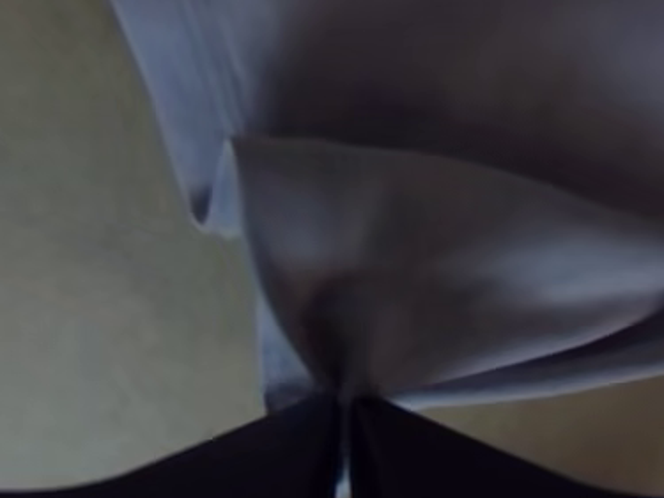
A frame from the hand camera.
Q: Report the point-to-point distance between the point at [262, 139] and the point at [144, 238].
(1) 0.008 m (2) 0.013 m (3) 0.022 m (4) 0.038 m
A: (4)
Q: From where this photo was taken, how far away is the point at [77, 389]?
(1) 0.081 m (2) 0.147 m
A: (2)
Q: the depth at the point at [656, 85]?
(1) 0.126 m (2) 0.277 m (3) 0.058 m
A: (1)
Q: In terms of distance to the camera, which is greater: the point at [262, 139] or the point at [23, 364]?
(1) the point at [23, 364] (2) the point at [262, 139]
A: (1)
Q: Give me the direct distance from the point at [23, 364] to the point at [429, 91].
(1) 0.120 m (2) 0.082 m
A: (1)
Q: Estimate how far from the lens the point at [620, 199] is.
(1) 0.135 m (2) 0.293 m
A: (1)
